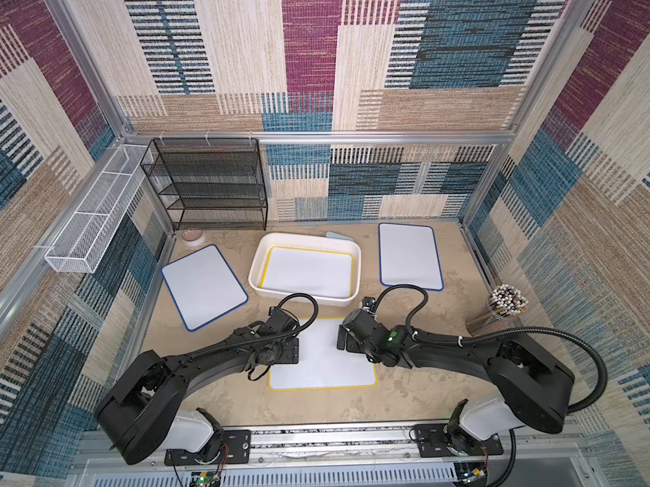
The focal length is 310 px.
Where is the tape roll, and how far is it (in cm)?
(192, 237), 118.6 cm
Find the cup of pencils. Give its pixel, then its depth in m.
(501, 300), 0.794 m
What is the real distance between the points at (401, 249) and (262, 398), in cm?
69.8
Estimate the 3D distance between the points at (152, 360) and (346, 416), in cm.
54.1
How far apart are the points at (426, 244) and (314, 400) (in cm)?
69.7
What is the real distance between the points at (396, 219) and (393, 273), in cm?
29.8
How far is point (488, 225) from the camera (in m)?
1.13
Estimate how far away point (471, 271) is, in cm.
108.5
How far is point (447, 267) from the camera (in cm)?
108.9
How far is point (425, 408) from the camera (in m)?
0.81
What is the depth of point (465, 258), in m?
1.13
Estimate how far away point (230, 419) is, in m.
0.80
